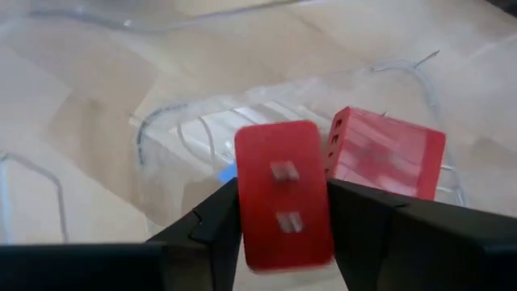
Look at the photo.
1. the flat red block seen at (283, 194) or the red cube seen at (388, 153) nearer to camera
The flat red block
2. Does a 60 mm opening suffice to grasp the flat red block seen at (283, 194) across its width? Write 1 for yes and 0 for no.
1
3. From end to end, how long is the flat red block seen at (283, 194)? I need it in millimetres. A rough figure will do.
Around 45 mm
